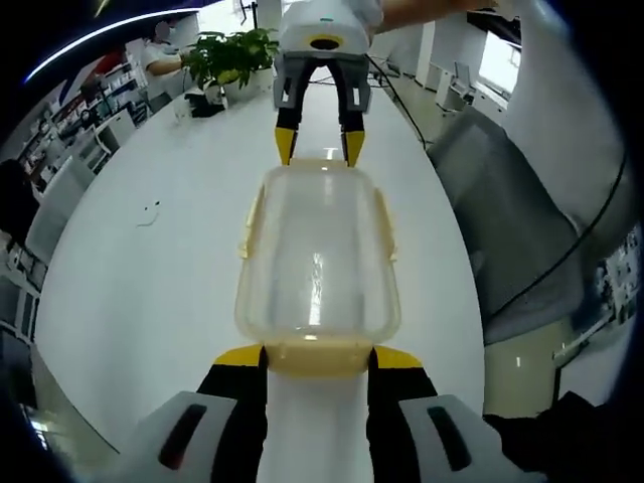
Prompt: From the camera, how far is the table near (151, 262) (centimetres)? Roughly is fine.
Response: 28 centimeters

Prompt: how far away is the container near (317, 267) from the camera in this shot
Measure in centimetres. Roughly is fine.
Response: 21 centimeters

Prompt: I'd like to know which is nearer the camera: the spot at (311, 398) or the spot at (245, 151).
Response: The spot at (311, 398)

